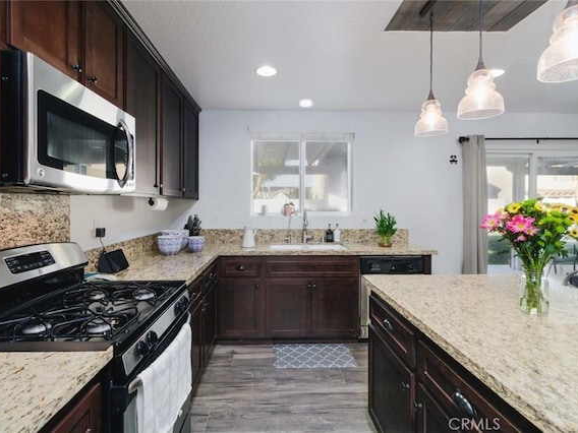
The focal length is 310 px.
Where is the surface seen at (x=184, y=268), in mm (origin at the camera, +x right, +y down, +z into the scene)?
(-711, 356, 2085)

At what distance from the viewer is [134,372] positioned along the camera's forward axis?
105cm

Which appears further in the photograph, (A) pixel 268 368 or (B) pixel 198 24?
(A) pixel 268 368

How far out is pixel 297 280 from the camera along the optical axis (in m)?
2.96

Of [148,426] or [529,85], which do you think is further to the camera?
[529,85]

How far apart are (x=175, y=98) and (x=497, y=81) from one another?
9.27 ft

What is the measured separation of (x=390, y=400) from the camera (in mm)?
1535

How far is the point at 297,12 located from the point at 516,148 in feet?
10.9

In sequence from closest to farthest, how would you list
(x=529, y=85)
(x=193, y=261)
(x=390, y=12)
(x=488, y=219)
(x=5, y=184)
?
(x=5, y=184) → (x=488, y=219) → (x=390, y=12) → (x=193, y=261) → (x=529, y=85)

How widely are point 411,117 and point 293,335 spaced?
276 centimetres

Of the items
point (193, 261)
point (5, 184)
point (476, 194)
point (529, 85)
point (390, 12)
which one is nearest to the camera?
point (5, 184)

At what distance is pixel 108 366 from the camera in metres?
0.95

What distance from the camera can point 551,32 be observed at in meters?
1.97

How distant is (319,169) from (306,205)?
47 centimetres

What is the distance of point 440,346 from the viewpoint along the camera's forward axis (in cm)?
102

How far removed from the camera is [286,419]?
1936mm

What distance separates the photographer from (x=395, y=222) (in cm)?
340

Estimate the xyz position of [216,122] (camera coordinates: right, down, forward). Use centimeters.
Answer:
(-84, -108, 354)

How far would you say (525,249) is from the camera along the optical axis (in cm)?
122

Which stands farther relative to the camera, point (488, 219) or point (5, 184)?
point (488, 219)

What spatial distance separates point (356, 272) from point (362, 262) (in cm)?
11

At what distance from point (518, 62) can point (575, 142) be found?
2143 millimetres

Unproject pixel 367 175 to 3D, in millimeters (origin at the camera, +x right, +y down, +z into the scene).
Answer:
(917, -481, 3627)
